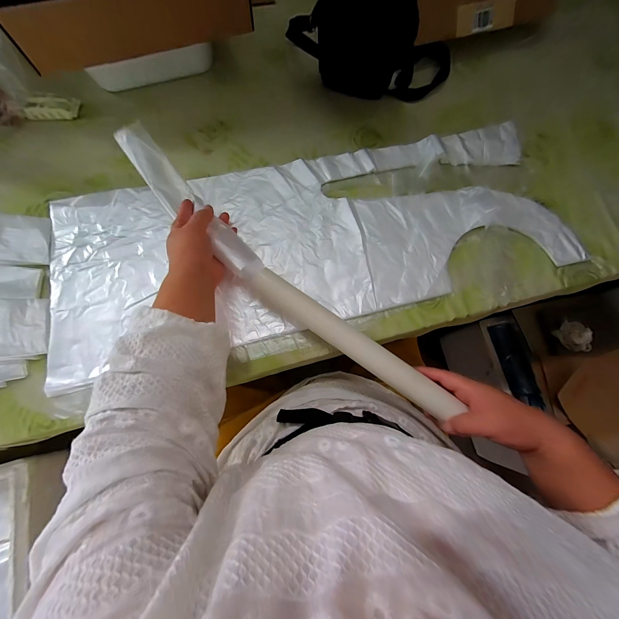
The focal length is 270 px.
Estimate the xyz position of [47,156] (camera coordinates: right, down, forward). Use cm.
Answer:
(-47.4, -27.7, 49.2)

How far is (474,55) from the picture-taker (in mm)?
580

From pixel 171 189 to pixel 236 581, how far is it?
484 millimetres

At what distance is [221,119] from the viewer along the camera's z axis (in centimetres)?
53.2

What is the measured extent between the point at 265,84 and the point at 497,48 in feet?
1.606

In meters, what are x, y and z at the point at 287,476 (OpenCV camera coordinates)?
(-0.019, 0.143, 0.232)

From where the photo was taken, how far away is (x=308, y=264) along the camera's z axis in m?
0.451

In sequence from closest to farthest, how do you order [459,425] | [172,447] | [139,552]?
1. [139,552]
2. [172,447]
3. [459,425]

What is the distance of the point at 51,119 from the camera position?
51.4cm

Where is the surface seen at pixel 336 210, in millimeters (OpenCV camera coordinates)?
(47, -174, 478)

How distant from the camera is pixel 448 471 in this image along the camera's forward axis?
24.0cm

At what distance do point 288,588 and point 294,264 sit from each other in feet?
1.239

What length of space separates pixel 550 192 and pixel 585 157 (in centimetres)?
9.8

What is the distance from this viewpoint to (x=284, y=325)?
42.2 cm

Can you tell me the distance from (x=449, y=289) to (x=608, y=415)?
76.8 cm

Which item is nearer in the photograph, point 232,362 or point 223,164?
point 232,362

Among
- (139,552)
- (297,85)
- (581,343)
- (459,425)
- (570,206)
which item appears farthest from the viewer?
(581,343)

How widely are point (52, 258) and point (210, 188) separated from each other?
0.899ft

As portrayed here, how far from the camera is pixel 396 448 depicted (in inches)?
10.76

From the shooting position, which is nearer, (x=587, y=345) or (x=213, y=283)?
(x=213, y=283)

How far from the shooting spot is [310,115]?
0.543 meters

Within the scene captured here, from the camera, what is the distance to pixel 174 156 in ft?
1.614
